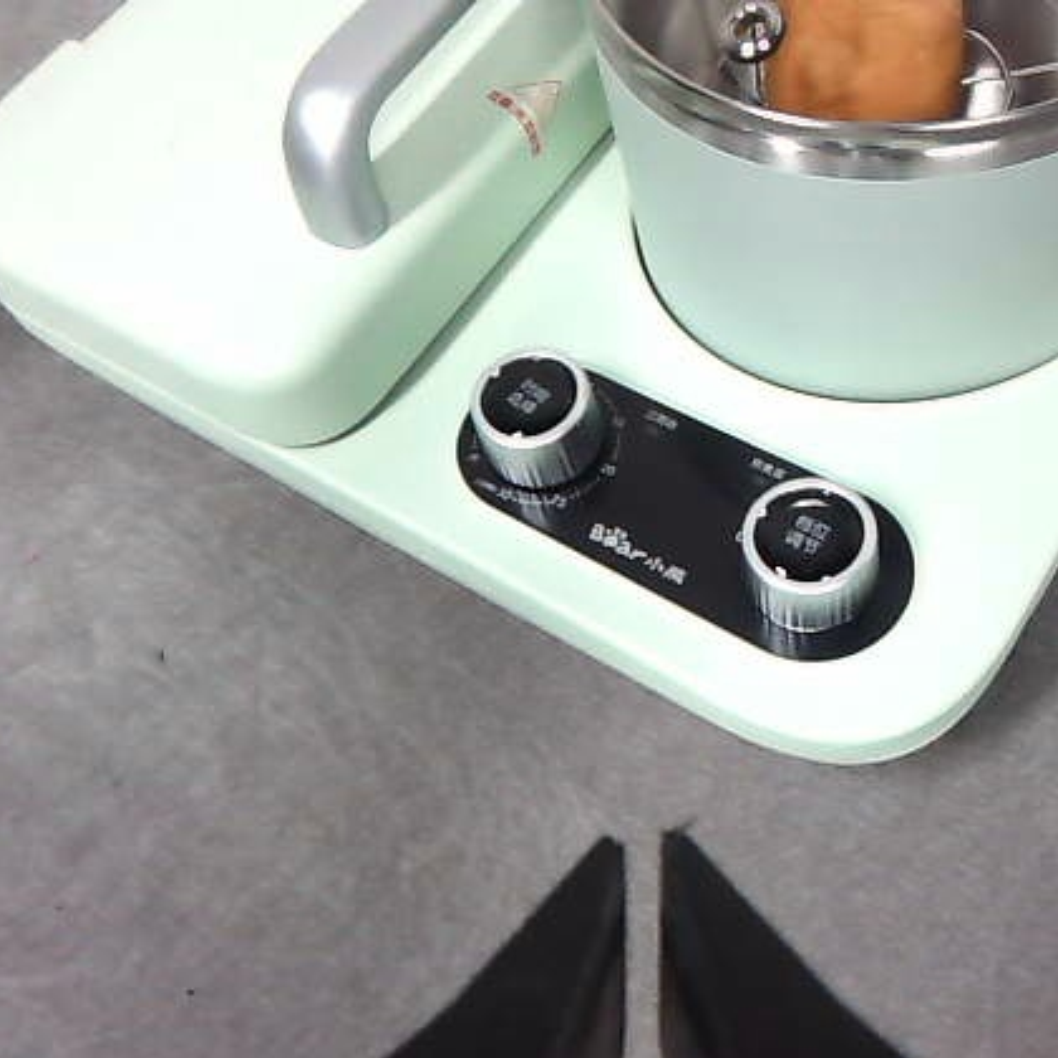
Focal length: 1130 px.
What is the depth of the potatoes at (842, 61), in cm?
26.8
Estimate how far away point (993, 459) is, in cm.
29.7
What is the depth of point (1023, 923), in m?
0.298
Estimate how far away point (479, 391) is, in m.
0.305
